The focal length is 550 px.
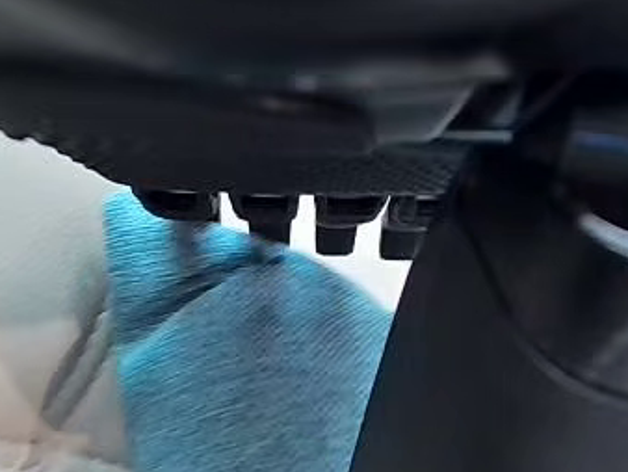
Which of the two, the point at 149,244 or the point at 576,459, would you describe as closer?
the point at 576,459

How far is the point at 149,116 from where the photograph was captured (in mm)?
63

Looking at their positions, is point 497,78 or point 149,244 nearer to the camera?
point 497,78

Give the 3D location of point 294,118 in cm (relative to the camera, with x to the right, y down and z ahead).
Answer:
(-0.2, -1.2, 6.0)

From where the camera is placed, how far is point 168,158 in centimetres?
7.5

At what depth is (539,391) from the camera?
4.7 centimetres

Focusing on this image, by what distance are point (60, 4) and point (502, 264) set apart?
46 mm

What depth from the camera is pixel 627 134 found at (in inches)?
1.96

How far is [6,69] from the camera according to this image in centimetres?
5.8

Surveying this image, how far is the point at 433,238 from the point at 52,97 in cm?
4.3

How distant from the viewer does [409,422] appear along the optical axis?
0.059 metres

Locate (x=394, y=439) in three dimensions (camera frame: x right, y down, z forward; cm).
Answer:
(0.9, 2.3, 6.1)

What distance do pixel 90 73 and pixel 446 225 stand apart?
3.9 centimetres

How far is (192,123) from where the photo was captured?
2.48 inches

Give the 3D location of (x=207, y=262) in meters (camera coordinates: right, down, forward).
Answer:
(-0.026, 0.007, 0.135)

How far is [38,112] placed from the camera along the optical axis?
63mm

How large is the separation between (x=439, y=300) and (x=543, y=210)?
1.4 centimetres

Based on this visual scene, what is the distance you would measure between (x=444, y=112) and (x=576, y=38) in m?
0.014

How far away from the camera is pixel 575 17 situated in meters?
0.047
